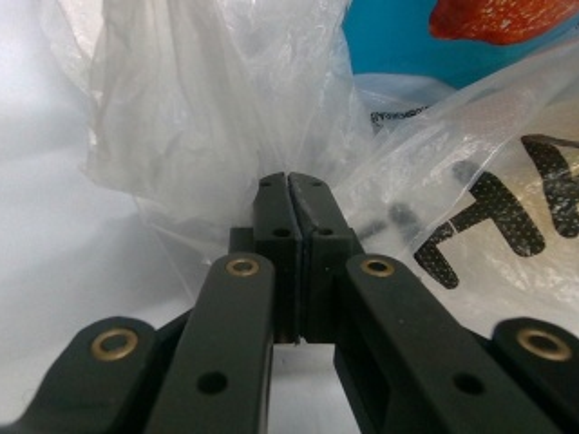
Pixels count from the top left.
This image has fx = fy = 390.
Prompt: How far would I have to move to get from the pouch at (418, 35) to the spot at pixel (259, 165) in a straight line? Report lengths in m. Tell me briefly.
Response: distance from the pouch at (418, 35) to the spot at pixel (259, 165) is roughly 0.070 m

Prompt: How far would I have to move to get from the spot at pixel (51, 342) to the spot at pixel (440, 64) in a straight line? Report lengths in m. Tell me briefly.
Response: distance from the spot at pixel (51, 342) to the spot at pixel (440, 64) is roughly 0.140 m

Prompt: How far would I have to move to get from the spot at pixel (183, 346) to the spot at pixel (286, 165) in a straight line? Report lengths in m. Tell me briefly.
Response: distance from the spot at pixel (183, 346) to the spot at pixel (286, 165) is roughly 0.067 m

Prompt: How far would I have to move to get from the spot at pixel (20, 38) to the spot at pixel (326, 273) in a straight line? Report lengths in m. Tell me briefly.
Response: distance from the spot at pixel (20, 38) to the spot at pixel (326, 273) is roughly 0.129 m

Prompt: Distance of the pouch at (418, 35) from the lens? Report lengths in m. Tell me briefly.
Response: The estimated depth of the pouch at (418, 35) from the camera is 0.129 m.

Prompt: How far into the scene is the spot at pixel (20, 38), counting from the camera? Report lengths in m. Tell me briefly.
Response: The distance from the camera to the spot at pixel (20, 38) is 0.125 m.

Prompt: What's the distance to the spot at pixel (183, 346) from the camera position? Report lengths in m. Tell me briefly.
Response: The spot at pixel (183, 346) appears at a camera distance of 0.056 m.

